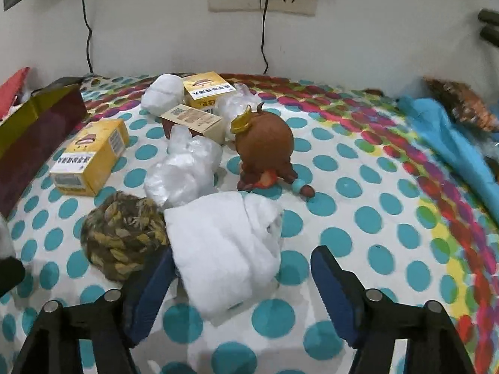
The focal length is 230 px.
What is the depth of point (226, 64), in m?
0.363
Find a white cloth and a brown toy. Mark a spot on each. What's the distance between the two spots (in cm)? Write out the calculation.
White cloth: pixel (225, 237), depth ≈ 10.9 cm
Brown toy: pixel (262, 136), depth ≈ 14.6 cm
Difference in the image plane ≈ 6.1 cm
Depth difference = 14.6 − 10.9 = 3.7 cm
Distance = √(difference in the image plane² + depth difference²) = √(6.1² + 3.7²) = 7.1 cm
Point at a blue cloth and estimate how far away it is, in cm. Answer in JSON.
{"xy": [427, 117], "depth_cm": 23.6}
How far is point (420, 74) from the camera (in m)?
0.276
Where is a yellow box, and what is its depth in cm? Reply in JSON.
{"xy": [84, 166], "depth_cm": 16.3}
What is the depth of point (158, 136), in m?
0.238
